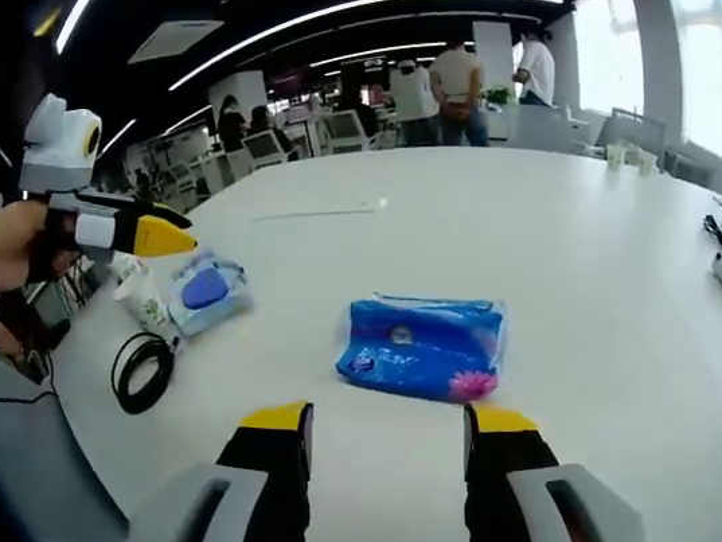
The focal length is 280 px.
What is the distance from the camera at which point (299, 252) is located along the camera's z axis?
431 mm

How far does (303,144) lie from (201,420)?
3725 mm

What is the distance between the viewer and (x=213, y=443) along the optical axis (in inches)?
7.37

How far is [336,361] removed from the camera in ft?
0.808

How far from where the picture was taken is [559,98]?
2978mm

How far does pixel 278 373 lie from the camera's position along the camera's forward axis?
0.245 meters

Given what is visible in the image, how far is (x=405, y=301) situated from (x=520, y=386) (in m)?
0.143

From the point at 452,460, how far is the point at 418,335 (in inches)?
4.31

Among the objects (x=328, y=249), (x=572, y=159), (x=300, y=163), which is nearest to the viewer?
(x=328, y=249)

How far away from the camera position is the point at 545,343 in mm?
209

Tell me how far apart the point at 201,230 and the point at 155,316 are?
0.407m

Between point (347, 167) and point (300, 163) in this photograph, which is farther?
point (300, 163)

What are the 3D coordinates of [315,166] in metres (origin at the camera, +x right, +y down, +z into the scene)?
(-0.169, -0.378, 0.966)

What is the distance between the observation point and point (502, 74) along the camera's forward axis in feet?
12.355

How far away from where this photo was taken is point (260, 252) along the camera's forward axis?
462 millimetres

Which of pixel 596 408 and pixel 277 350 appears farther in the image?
pixel 277 350

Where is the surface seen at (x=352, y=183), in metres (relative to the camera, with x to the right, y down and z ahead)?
(-0.022, -0.218, 0.684)

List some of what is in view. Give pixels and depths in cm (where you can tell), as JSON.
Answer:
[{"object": "white table", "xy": [589, 222], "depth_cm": 36.2}, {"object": "small white tube", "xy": [144, 303], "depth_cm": 29.6}, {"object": "blue plastic packet", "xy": [422, 346], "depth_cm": 22.8}, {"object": "coiled black cable", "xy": [144, 369]}]
